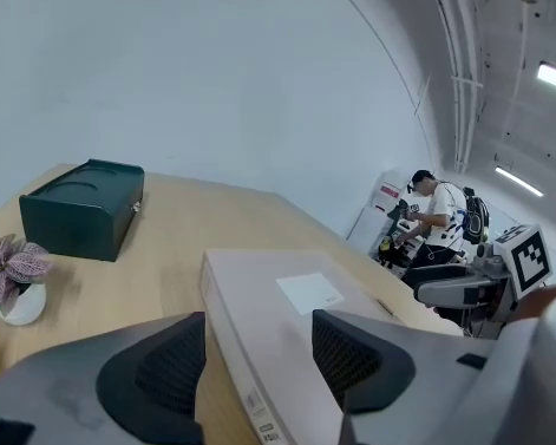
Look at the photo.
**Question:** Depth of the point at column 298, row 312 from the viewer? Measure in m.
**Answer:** about 0.174 m

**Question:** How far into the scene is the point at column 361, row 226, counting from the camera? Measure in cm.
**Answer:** about 181.6 cm

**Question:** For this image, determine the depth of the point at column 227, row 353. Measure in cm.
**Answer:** about 13.5 cm

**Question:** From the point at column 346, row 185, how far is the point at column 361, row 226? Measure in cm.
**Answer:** about 60.1 cm

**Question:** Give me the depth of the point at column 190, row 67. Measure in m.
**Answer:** about 0.495 m

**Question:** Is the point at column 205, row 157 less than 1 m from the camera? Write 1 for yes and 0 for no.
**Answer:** 1

